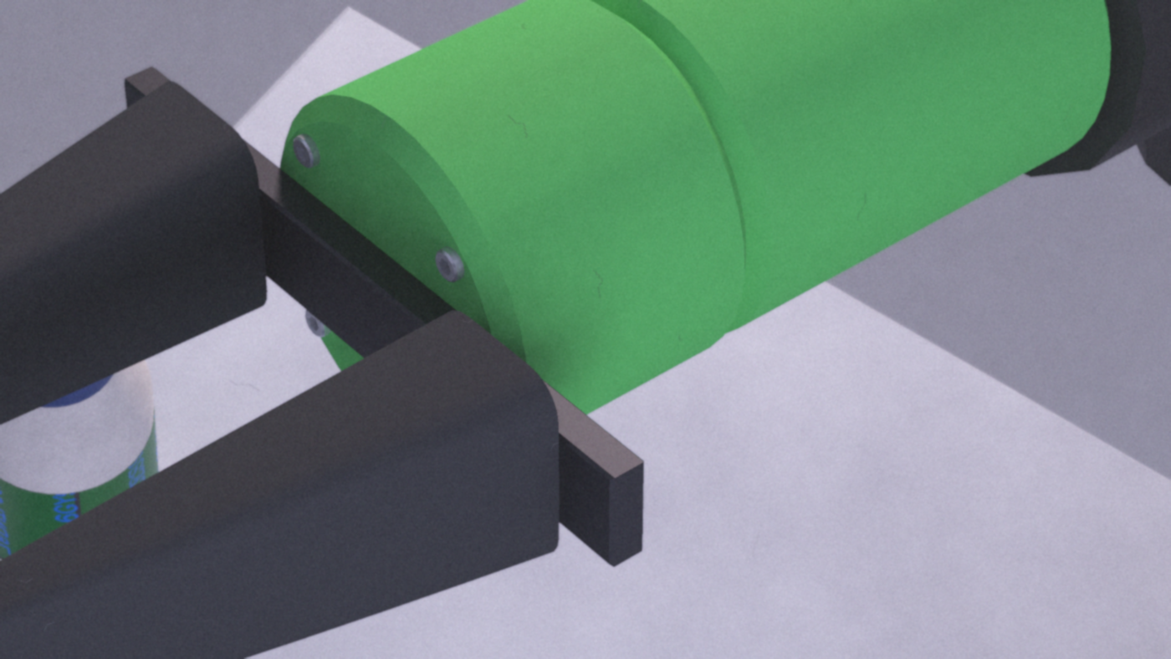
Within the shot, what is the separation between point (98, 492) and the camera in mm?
755

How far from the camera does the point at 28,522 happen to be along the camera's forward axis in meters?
0.763

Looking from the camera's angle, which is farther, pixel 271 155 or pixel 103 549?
pixel 271 155

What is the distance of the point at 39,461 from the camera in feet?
2.433

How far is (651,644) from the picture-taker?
80.6cm

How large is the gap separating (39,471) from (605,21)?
306 millimetres

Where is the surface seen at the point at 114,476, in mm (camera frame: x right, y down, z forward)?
(-109, 34, 754)

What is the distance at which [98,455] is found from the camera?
74.5 cm

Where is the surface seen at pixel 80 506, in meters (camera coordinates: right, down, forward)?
(-0.117, 0.041, 0.757)

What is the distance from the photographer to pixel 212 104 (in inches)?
80.39

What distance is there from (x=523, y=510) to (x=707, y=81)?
0.073 m

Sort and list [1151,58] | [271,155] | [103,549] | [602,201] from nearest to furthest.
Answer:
1. [103,549]
2. [602,201]
3. [1151,58]
4. [271,155]

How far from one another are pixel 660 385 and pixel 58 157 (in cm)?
38.8

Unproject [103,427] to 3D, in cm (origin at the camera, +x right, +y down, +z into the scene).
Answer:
(-10.9, 2.2, 74.2)

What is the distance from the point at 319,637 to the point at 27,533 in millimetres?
78

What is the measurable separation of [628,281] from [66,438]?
0.996ft

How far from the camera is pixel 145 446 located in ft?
2.495

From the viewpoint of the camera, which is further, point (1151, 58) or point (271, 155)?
point (271, 155)

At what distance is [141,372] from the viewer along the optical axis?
754mm

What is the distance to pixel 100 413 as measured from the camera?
29.14 inches

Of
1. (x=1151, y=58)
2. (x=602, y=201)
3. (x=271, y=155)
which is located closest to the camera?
(x=602, y=201)

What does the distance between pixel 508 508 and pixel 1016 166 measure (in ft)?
0.392
